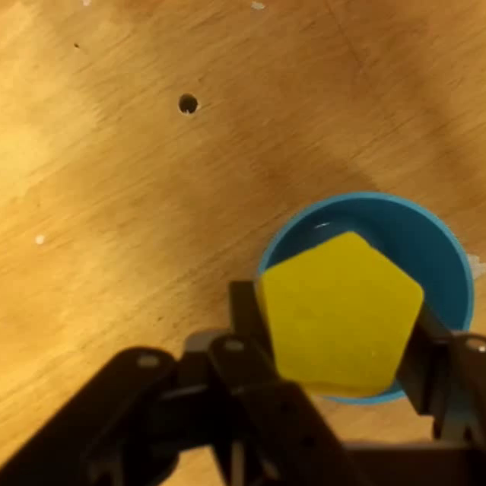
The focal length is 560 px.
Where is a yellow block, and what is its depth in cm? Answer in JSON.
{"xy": [338, 297], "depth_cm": 14.4}
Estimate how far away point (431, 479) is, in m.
0.088
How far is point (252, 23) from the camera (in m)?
0.277
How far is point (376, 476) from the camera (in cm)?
8.8
